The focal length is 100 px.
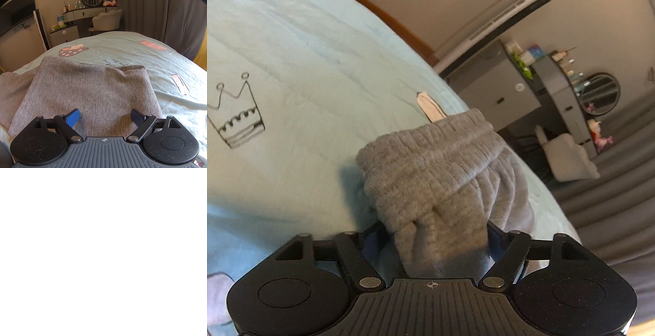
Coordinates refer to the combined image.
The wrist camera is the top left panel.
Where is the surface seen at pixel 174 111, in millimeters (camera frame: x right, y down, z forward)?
(142, 48, 155)

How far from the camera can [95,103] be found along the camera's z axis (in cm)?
17.6

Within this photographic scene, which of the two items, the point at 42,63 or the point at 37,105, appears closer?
the point at 37,105

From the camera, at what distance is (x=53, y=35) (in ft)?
3.439

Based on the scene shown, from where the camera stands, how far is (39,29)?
993 millimetres

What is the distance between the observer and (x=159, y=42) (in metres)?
0.455

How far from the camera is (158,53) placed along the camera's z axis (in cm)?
33.0

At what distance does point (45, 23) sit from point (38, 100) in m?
1.658

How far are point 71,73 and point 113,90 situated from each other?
0.105 meters

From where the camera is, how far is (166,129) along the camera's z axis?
0.199 ft

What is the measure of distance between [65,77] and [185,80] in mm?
333

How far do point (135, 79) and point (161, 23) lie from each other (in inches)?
42.78

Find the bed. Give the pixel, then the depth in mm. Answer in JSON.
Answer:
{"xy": [168, 58], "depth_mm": 302}

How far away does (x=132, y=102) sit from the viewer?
0.167 m

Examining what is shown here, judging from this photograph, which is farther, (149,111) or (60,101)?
(60,101)

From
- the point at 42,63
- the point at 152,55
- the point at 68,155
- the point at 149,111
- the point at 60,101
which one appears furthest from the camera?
the point at 152,55

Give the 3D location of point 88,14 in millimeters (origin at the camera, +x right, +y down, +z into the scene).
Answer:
(-234, -1074, 1094)

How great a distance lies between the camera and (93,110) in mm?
167
